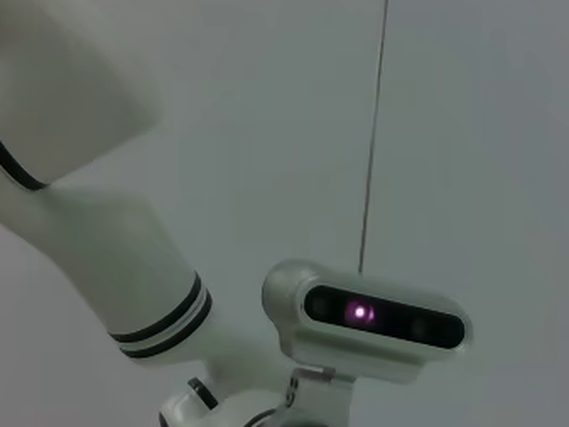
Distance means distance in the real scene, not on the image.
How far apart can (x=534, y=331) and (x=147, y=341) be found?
0.390 metres

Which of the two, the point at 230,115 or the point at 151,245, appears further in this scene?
the point at 230,115

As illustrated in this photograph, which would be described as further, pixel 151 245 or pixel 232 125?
pixel 232 125

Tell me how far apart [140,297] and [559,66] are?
1.433 ft

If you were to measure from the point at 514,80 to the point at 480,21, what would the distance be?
53 millimetres

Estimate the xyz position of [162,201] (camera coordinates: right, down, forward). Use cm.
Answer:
(-9.4, -0.9, 79.8)

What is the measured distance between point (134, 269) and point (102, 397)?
313 mm

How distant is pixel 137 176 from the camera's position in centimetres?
79.7

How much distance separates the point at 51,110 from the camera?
0.446 metres

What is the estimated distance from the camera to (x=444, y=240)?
0.809 metres

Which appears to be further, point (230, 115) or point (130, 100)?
point (230, 115)

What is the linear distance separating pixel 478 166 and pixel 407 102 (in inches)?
2.99

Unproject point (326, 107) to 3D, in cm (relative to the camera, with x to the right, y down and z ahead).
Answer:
(3.3, -8.3, 80.2)

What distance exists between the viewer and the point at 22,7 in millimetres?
432

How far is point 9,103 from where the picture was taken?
17.52 inches

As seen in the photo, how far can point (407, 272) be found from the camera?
0.808m

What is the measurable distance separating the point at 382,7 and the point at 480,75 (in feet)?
0.305

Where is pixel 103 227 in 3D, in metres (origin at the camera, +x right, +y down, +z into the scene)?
(-0.088, 0.007, 0.504)

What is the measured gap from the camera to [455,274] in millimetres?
810

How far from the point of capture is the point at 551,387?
0.815 m

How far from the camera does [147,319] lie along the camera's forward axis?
20.80 inches
